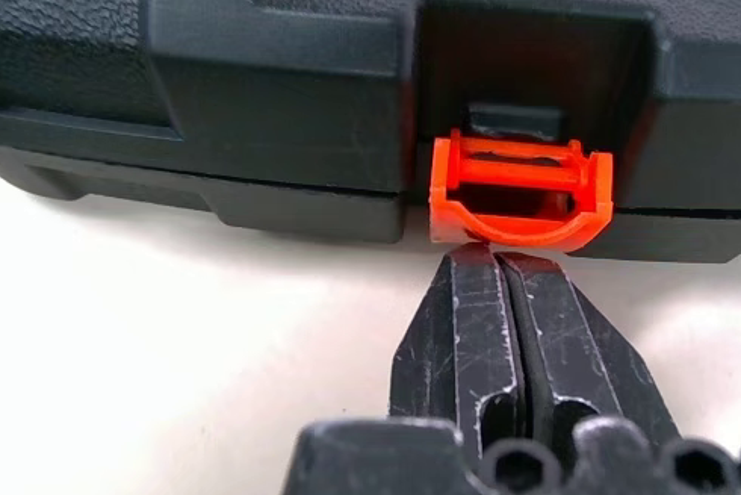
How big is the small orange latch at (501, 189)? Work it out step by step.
True size ≈ 2.9 cm
Opposite edges: (432, 184), (611, 198)
Size in pixels = √((611 − 432)² + (198 − 184)²) = 180 px
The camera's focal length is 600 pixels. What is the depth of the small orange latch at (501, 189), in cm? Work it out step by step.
Depth = focal length × true size / size in pixels = 600 × 2.9 / 180 = 9.7 cm
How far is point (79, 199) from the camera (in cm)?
13.1
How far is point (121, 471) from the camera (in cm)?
10.8
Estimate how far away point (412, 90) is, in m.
0.09
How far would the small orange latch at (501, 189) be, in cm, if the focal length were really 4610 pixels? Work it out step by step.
Depth = focal length × true size / size in pixels = 4610 × 2.9 / 180 = 74.3 cm
